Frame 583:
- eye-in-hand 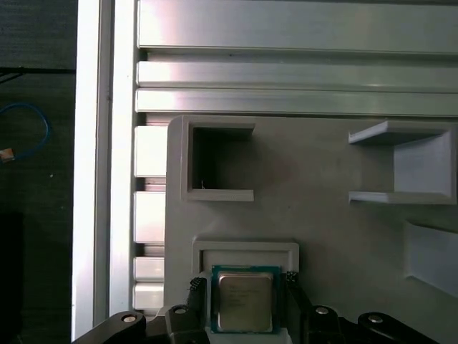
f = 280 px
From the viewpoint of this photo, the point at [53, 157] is 102.9 cm away.
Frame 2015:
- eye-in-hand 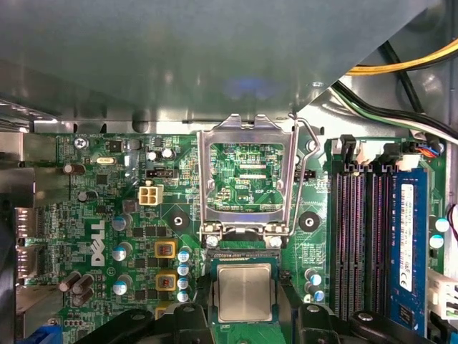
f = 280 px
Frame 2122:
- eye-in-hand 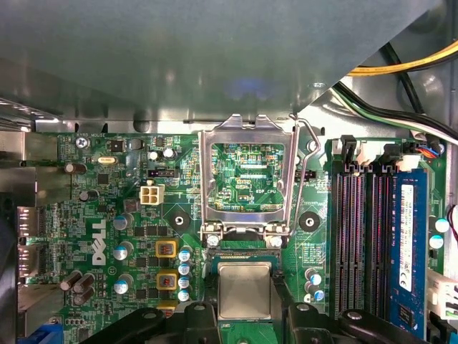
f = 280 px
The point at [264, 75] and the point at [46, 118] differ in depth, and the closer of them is the point at [264, 75].
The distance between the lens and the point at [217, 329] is 8.8 cm.
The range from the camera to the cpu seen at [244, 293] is 15.6 cm.
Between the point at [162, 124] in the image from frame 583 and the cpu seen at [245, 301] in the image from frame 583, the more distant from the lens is the point at [162, 124] in the image from frame 583.
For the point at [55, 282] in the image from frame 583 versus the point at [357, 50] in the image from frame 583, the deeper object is the point at [55, 282] in the image from frame 583.
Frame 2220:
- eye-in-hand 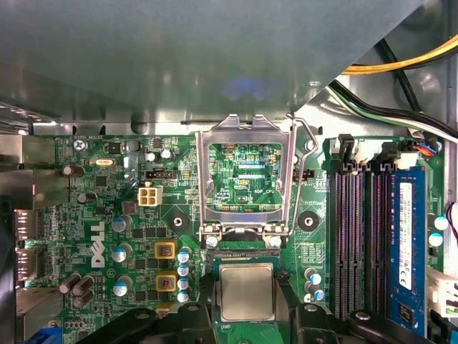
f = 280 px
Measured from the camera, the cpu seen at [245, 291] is 15.5 cm away.
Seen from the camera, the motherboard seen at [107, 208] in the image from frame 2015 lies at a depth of 16.2 cm.
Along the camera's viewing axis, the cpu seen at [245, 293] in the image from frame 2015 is 15.5 cm out.
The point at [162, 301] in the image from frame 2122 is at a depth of 16.3 cm.
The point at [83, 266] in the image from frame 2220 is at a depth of 16.3 cm.
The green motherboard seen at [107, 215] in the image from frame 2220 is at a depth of 16.3 cm.
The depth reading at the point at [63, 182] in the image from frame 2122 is 15.5 cm.
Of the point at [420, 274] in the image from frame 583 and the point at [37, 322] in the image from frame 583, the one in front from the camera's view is the point at [420, 274] in the image from frame 583.
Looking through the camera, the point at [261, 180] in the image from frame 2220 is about 16.4 cm away.
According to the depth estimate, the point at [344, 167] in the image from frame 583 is 16.8 cm from the camera.
